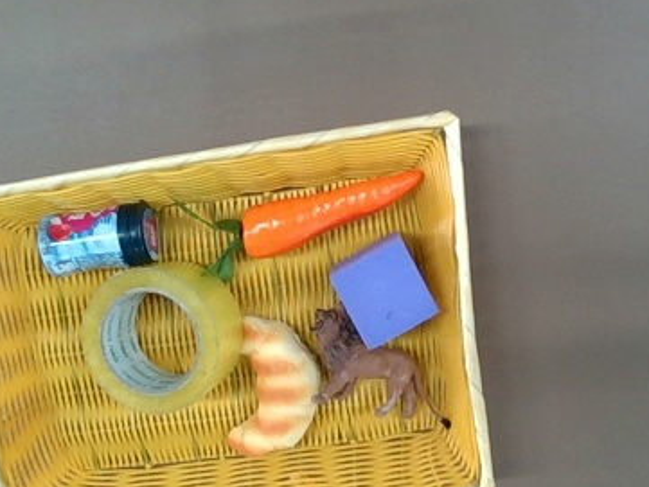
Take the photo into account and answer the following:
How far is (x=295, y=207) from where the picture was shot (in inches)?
20.33

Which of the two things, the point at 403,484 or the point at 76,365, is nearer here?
the point at 403,484

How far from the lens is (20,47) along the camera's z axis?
0.552m

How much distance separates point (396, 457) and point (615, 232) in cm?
25.0

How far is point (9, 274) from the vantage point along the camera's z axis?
0.557 metres

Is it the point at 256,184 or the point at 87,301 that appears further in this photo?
the point at 87,301

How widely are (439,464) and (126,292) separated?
0.893 ft

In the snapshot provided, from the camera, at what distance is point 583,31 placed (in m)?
0.519

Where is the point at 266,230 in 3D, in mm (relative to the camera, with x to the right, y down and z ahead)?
(-42, -9, 518)

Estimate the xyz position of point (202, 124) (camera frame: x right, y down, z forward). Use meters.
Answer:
(-0.094, -0.092, 0.550)

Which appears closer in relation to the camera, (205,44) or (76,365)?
(205,44)

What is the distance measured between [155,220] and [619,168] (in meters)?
0.362

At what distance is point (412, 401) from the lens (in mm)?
548

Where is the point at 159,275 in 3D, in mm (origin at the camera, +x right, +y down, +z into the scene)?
(-120, 24, 515)

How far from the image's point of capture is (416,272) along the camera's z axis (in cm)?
49.5

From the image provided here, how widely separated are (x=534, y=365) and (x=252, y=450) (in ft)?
0.783

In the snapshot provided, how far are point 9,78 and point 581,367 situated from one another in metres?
0.509

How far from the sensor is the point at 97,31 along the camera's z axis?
54.6 cm

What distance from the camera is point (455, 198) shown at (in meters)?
0.479

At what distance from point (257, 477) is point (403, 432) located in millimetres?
124

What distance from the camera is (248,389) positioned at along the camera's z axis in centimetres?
57.0
